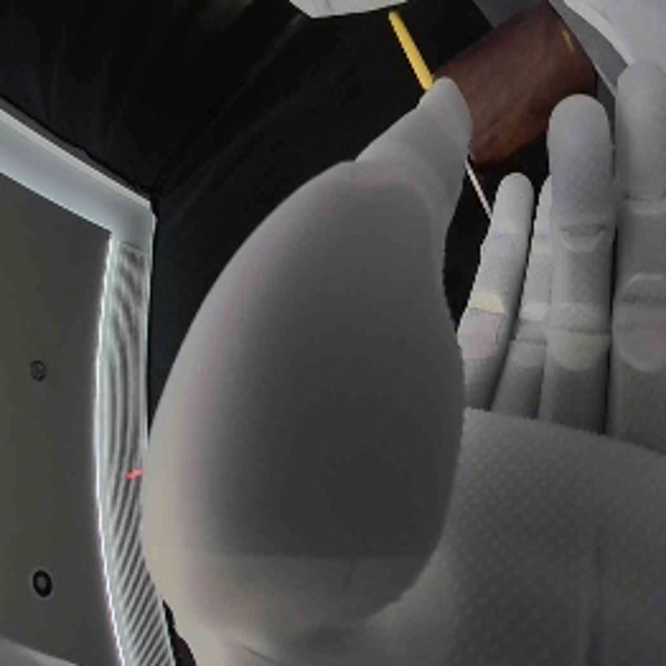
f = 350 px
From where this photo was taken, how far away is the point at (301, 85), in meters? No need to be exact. 0.97 meters
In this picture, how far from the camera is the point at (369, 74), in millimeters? 806 millimeters
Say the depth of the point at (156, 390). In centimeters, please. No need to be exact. 133 centimeters
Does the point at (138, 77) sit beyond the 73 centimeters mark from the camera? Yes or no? yes
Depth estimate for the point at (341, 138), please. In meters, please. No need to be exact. 0.84 meters
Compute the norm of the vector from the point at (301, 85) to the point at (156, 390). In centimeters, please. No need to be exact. 107 centimeters
